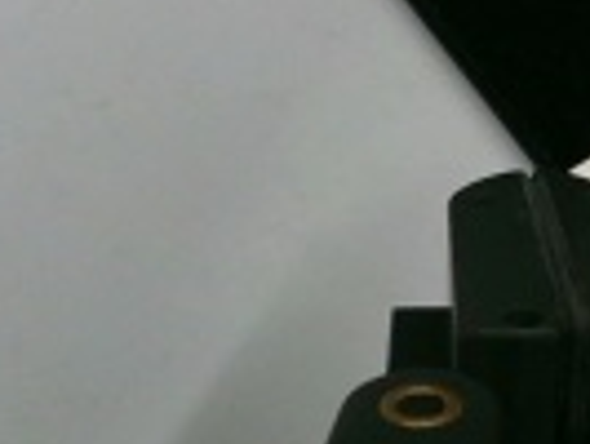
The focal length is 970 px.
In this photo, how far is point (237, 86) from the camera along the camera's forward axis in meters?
0.162

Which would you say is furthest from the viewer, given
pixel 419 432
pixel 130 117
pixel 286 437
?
pixel 130 117

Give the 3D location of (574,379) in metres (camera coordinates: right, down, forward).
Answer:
(0.025, 0.014, 0.082)

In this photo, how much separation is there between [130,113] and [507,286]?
0.087m

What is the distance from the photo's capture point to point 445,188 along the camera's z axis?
155 mm

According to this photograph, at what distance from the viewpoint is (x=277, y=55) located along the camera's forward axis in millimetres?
164

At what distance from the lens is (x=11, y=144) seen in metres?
0.158

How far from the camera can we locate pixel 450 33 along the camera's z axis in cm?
16.3

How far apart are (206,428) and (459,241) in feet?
0.186

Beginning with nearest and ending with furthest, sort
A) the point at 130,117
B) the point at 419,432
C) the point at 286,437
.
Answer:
the point at 419,432
the point at 286,437
the point at 130,117

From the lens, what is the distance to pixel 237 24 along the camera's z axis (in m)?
0.167

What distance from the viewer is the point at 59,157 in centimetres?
15.7

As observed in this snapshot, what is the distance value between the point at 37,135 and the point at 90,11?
0.079 ft

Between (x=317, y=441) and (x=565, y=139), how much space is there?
63 millimetres

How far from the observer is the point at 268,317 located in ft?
0.478

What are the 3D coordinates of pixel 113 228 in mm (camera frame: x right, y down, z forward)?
(-26, 1, 152)

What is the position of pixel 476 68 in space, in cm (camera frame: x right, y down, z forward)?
(3.0, -2.5, 16.0)

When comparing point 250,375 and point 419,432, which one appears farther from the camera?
point 250,375

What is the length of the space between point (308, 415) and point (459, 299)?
5.7cm

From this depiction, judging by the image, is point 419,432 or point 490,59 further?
point 490,59

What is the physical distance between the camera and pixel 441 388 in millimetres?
79

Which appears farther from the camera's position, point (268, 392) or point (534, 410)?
point (268, 392)
